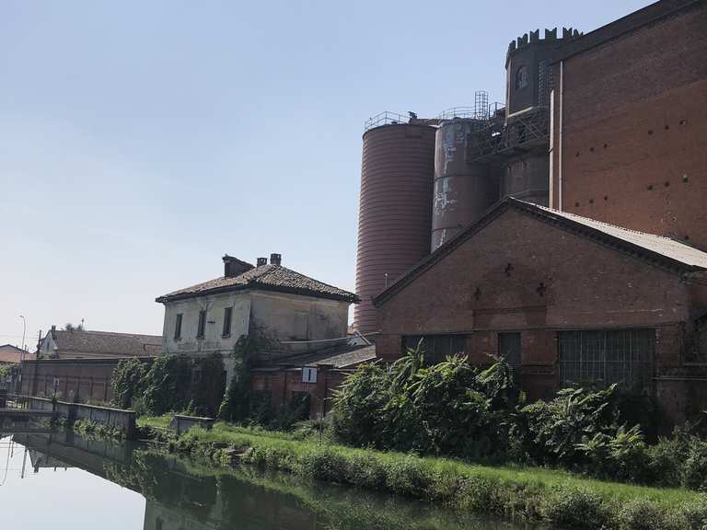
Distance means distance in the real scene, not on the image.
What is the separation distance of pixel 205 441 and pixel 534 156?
18.9 metres

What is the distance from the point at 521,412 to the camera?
673 inches

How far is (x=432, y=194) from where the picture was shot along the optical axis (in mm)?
38156

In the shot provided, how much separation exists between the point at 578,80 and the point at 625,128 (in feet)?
10.1

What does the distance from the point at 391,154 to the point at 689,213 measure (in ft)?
64.6

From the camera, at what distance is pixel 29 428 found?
112 feet

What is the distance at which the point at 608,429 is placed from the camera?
15273 millimetres

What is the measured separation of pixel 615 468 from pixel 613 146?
13.2 m

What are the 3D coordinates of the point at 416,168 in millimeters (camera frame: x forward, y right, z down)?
(38125, 3430, -5232)

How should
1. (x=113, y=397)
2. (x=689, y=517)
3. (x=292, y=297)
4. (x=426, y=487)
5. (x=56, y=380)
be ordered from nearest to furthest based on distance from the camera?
(x=689, y=517) < (x=426, y=487) < (x=292, y=297) < (x=113, y=397) < (x=56, y=380)

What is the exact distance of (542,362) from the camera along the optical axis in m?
18.2

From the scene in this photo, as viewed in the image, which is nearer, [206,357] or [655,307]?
[655,307]

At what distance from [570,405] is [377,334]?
8.36 m

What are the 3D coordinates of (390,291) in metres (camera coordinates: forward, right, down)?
(23.11, 1.23, 0.86)

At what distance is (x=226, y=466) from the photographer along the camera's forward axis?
70.5 ft

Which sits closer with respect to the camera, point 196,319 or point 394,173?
point 196,319

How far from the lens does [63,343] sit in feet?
187

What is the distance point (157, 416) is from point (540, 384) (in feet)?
61.8

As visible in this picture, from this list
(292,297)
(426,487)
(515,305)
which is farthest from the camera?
(292,297)

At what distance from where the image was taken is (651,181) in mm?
22703

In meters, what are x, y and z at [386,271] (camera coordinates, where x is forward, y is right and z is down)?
(37.09, 1.73, 0.37)

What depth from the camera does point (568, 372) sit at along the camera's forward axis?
17.7 m

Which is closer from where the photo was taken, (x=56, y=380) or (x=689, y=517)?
(x=689, y=517)
